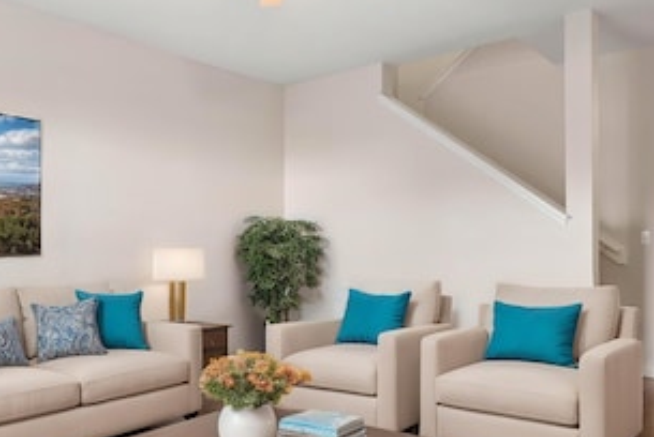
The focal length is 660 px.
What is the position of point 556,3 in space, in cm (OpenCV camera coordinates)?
(148, -139, 451)

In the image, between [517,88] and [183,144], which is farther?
[517,88]

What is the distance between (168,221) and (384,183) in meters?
1.83

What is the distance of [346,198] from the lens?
5.91 m

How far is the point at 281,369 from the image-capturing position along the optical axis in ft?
7.22

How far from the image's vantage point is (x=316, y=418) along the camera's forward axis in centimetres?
244

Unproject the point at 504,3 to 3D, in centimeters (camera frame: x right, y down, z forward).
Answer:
(114, -138, 447)

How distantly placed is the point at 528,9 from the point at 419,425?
282 cm

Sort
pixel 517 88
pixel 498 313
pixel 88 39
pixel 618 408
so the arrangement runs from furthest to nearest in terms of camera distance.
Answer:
pixel 517 88, pixel 88 39, pixel 498 313, pixel 618 408

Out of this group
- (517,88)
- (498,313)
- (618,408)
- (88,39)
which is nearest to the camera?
(618,408)

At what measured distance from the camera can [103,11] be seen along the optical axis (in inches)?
174

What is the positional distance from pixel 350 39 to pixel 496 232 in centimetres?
182

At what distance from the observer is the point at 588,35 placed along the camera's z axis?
4644 millimetres

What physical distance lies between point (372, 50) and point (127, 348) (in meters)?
2.99

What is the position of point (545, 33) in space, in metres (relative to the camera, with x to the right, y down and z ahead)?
(1.61, -1.36, 5.11)

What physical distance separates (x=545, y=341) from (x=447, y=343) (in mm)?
536

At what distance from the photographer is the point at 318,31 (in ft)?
16.1

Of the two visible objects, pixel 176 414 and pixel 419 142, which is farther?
pixel 419 142

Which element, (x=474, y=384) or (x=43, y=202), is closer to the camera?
(x=474, y=384)

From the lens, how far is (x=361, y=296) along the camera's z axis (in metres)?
4.65

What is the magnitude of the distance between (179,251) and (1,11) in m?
1.90

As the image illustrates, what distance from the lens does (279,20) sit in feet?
15.3

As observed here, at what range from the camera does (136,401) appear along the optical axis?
368cm
